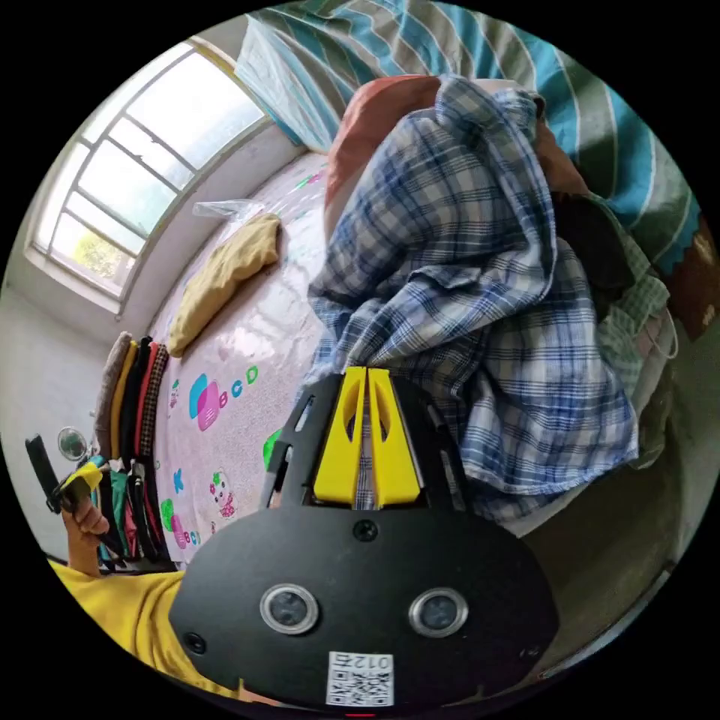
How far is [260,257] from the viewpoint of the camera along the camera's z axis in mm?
603

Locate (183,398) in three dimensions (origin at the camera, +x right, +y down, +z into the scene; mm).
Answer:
(-702, 124, 653)

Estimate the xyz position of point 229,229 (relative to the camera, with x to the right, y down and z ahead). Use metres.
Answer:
(-0.954, -0.996, 1.166)

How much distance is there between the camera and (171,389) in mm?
758

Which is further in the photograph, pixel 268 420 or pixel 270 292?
pixel 270 292

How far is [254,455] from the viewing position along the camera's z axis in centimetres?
39.3

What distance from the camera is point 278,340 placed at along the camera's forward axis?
467 mm

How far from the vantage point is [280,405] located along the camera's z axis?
40.1cm

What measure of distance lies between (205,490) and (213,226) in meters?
2.377

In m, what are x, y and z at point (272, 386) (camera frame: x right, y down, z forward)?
(-0.189, 0.042, 0.428)

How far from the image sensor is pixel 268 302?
1.784 feet

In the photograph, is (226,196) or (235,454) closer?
(235,454)

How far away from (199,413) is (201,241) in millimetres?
2153

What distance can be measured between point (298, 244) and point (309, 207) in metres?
0.253

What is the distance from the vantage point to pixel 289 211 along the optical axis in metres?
0.754

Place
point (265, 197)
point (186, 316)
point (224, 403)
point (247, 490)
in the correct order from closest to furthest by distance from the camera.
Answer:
point (247, 490), point (224, 403), point (186, 316), point (265, 197)

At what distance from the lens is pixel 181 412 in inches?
24.86

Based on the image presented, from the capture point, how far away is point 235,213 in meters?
1.237

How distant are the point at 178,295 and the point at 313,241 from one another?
1740 millimetres

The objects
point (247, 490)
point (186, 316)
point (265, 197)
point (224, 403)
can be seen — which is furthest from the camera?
point (265, 197)

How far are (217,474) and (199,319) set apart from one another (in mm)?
609

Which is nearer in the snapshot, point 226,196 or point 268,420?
point 268,420

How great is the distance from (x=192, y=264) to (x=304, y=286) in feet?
6.627
